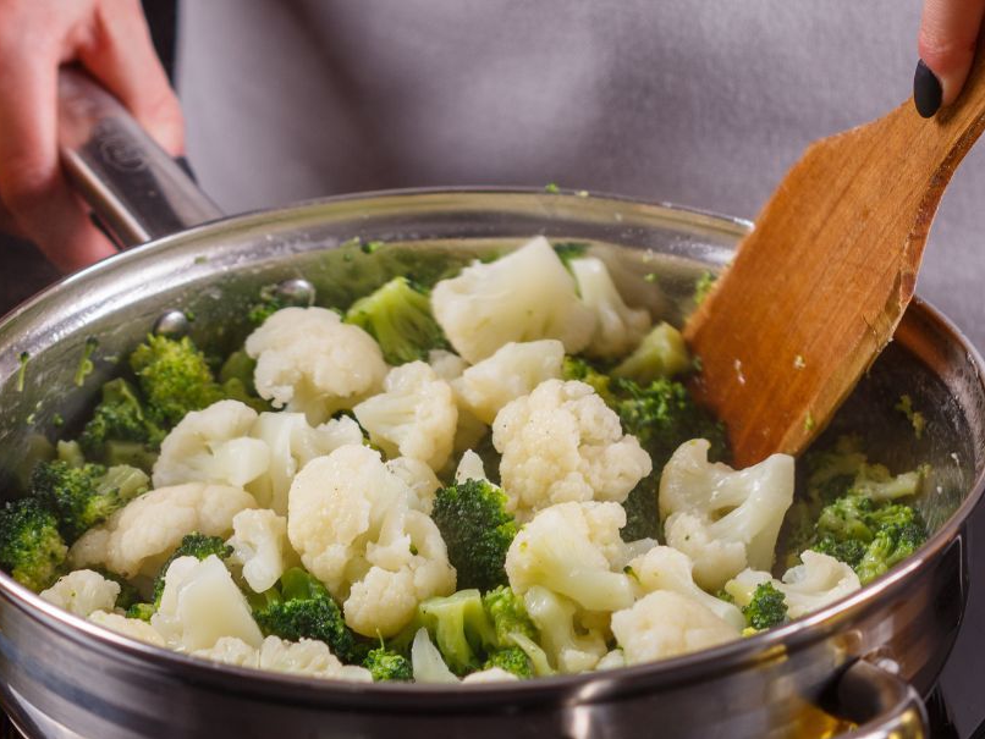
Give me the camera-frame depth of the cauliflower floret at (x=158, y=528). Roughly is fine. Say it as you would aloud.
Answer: Seventy centimetres.
